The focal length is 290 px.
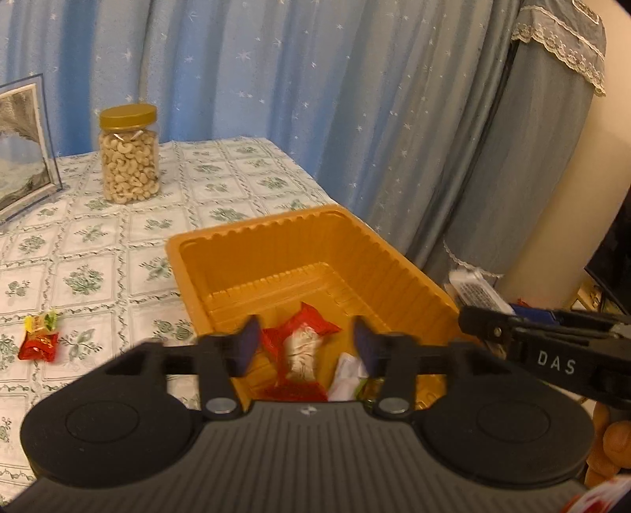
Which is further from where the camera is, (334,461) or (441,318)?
(441,318)

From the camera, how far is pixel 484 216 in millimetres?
1027

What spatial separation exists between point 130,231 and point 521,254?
1.583 m

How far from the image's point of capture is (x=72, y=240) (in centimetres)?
29.9

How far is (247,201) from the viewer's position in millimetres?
447

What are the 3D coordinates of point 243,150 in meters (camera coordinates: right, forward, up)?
(-0.144, 0.622, 0.220)

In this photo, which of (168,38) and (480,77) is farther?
(480,77)

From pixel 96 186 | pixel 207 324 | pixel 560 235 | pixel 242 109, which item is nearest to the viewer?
pixel 207 324

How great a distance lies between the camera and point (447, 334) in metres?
0.248

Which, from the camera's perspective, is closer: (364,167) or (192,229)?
(192,229)

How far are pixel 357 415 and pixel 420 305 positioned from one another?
237 mm

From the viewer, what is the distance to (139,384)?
0.061 metres

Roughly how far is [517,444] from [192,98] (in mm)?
814

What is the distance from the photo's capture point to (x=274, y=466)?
4.3 cm

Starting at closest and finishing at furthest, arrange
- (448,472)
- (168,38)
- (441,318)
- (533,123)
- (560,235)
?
(448,472), (441,318), (168,38), (533,123), (560,235)

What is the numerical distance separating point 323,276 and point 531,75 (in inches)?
42.12

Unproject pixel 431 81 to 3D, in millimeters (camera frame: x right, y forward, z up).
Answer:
(474, 927, 645)

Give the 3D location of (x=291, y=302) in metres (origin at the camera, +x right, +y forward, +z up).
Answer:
(-0.017, 0.309, -0.055)

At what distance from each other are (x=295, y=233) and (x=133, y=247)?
0.660 feet

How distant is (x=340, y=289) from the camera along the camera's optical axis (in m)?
0.338

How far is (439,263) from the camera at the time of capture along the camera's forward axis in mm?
1279

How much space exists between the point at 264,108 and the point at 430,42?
699 millimetres

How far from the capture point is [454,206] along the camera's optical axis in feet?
3.957
